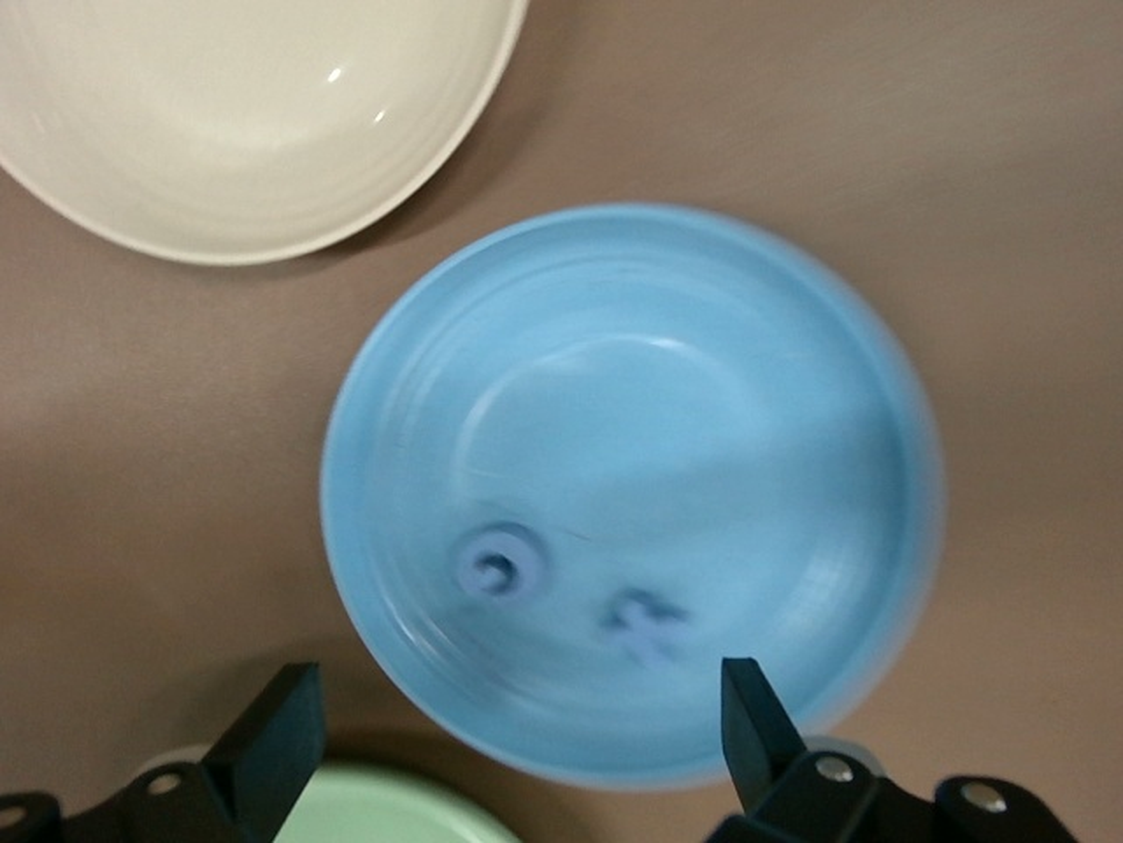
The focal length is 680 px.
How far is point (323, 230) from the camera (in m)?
0.21
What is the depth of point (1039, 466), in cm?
23.5
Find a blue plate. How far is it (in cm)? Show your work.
Position in the image: (702, 336)
Opposite edges: (630, 206), (630, 787)
Apparent size = 787 - 206 = 581 px
True size ≈ 19.9 cm
Depth = focal length · true size / apparent size = 680 · 19.9 / 581 = 23.3 cm
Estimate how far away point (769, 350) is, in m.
0.22
